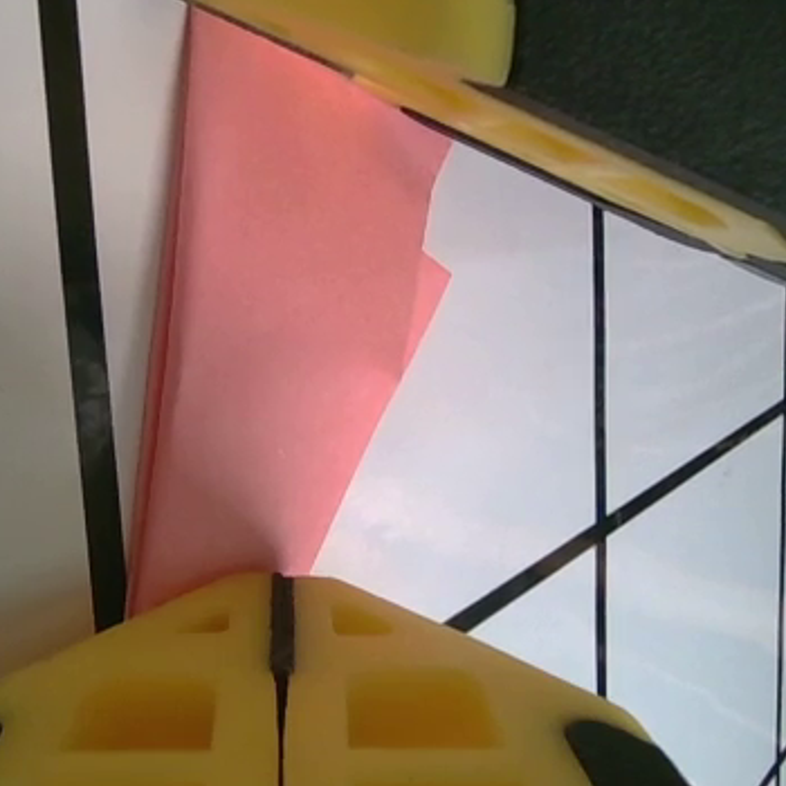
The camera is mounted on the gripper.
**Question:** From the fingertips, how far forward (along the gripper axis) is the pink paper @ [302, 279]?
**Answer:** 0.9in

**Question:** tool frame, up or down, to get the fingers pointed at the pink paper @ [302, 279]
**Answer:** up

